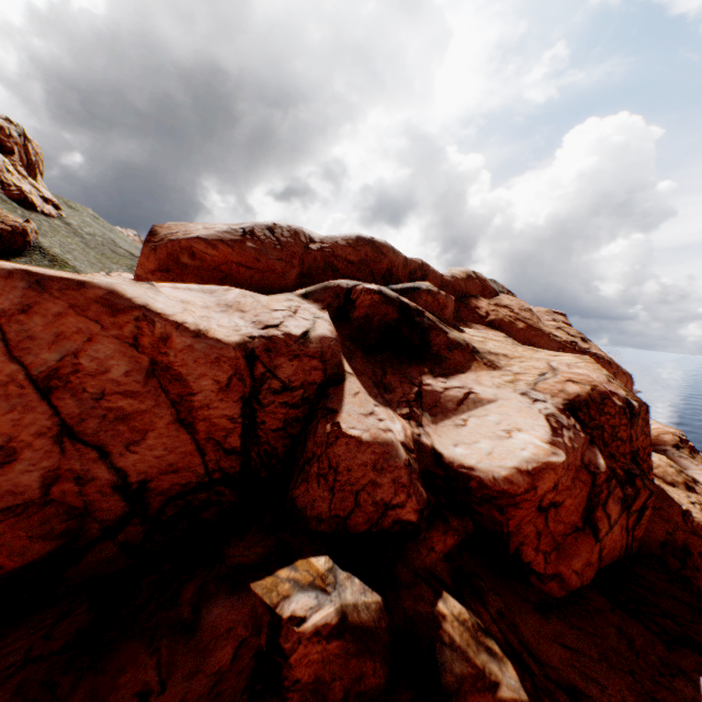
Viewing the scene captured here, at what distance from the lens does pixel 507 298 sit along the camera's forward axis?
113ft

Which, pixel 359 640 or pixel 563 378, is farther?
pixel 563 378

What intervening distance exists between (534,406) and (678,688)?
32.9ft

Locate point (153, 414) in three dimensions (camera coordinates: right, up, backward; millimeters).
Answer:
(-7677, -2445, -13609)

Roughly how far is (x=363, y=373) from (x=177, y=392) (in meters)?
8.37

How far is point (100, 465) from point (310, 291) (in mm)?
13733

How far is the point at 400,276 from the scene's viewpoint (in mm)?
27516

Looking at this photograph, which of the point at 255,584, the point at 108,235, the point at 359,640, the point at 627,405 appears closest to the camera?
the point at 359,640

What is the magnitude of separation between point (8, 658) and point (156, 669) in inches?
147

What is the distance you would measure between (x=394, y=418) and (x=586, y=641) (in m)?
10.0

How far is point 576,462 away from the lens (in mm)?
15172

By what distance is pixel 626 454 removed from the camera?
16.8m

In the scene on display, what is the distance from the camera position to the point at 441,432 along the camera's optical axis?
16.1m

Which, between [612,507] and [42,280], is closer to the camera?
[42,280]

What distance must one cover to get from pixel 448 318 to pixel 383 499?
17775 mm

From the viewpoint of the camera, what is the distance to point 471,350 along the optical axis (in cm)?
2164

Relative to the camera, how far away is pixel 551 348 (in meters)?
31.2

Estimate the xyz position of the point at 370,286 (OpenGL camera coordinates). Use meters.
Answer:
(1.12, 3.76, -20.55)

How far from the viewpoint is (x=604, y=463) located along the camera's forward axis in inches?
627

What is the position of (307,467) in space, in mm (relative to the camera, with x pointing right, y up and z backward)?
(-1721, -4641, -13945)

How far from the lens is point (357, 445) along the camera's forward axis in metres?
13.5

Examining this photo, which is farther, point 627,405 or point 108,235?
point 108,235

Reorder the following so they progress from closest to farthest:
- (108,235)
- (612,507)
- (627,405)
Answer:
(612,507), (627,405), (108,235)
